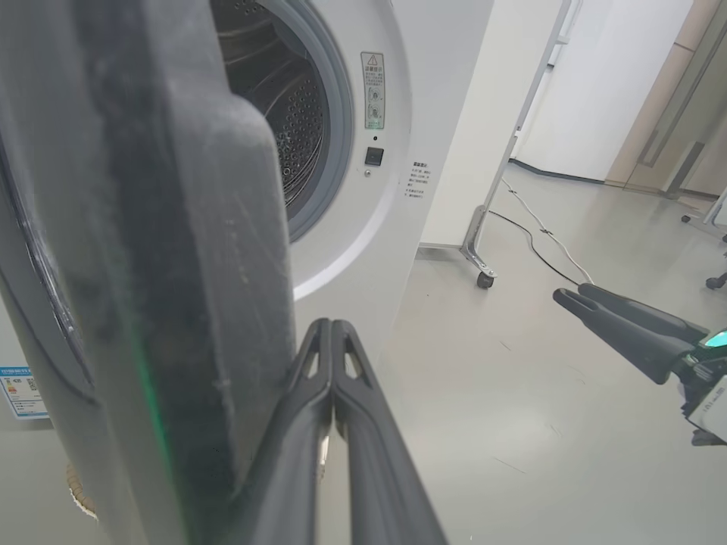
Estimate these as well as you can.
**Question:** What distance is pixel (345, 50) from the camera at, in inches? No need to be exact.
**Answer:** Close to 15 in.

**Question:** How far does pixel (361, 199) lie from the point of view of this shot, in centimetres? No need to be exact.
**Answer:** Approximately 48 cm.

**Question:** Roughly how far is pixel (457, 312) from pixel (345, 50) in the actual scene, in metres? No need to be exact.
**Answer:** roughly 0.95 m

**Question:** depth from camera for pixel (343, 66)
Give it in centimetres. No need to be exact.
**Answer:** I'd say 39 cm.

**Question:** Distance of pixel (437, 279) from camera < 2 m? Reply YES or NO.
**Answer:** YES.

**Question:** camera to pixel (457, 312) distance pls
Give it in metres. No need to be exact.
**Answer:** 1.20 m, roughly.

